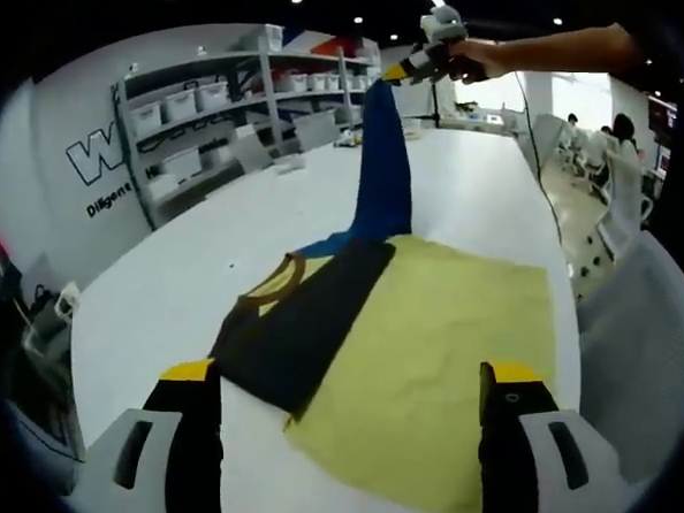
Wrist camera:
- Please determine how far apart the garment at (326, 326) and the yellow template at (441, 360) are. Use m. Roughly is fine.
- 0.14 m.
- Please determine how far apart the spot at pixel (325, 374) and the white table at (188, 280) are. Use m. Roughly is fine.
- 0.37 m.
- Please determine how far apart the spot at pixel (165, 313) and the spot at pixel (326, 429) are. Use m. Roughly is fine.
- 0.36 m.
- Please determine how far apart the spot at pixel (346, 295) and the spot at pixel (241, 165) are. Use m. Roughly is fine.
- 2.02 m.
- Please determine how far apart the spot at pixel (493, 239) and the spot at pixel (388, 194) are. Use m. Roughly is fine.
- 0.22 m.
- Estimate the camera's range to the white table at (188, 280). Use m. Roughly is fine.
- 0.44 m.
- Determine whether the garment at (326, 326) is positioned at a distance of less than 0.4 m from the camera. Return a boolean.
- True
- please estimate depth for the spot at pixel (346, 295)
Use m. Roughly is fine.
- 0.34 m.
